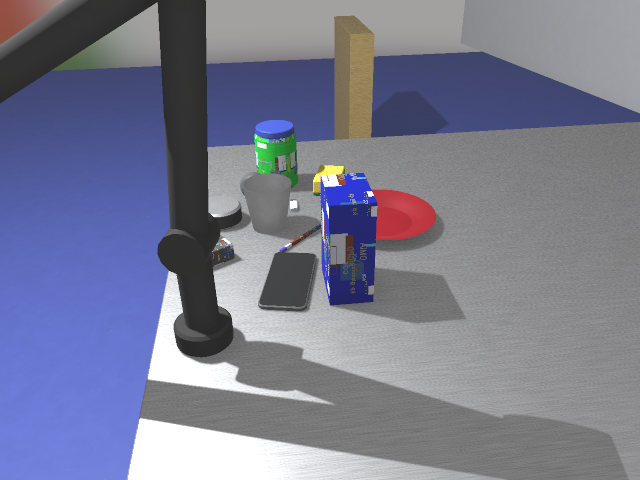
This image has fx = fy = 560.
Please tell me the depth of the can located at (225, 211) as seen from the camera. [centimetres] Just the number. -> 103.4
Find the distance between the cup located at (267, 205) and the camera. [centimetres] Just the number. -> 98.7
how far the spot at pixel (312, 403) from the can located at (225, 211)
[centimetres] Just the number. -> 46.9
